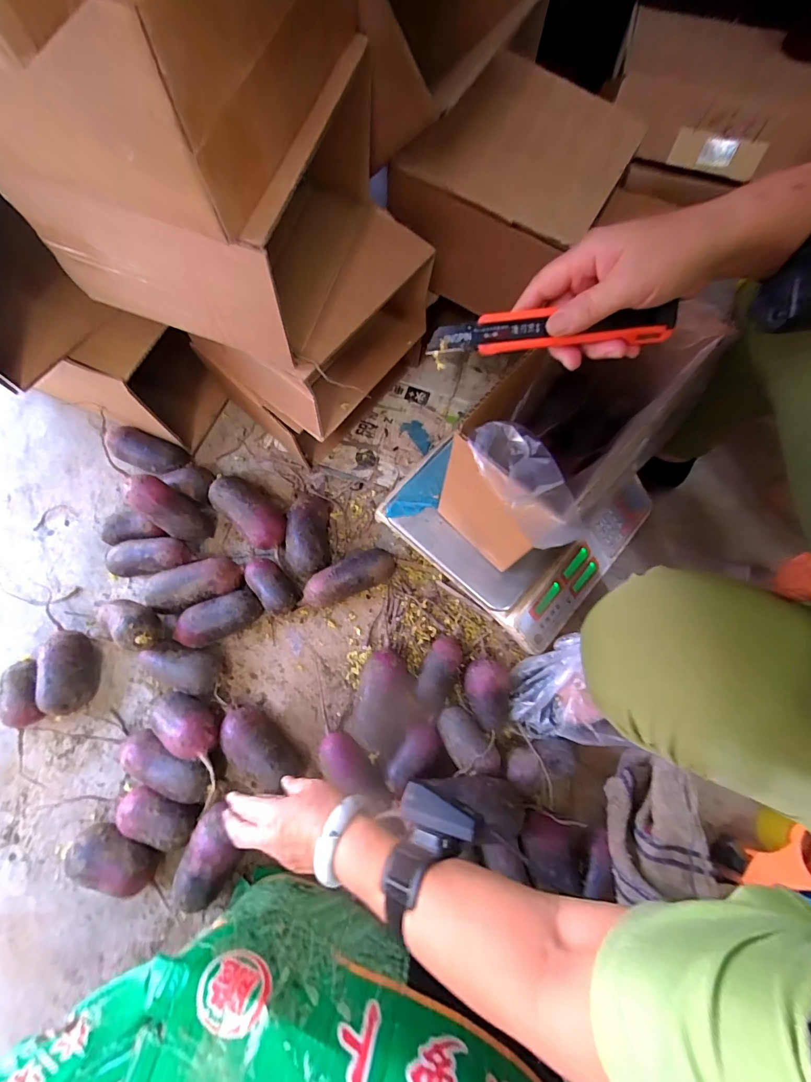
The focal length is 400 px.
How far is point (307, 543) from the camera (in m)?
0.614
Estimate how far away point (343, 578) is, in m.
0.597
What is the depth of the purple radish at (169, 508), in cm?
63.6
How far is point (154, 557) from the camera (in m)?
0.615
